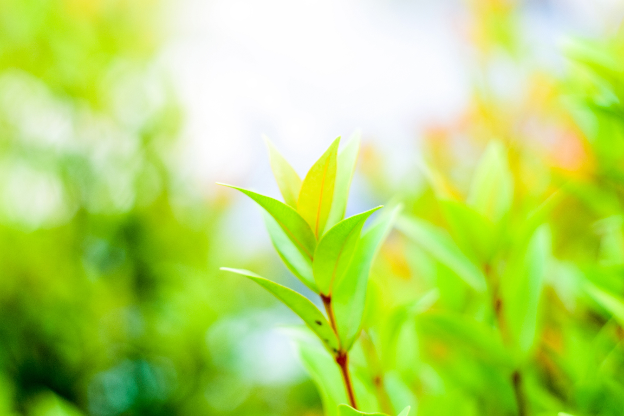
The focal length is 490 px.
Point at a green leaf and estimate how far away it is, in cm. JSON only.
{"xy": [359, 280], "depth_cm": 16.8}
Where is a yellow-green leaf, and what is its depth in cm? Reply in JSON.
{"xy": [297, 308], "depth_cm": 15.7}
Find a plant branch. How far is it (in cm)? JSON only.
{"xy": [340, 353], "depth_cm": 16.4}
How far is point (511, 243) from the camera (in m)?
0.233
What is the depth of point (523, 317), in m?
0.211
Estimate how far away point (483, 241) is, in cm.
22.4
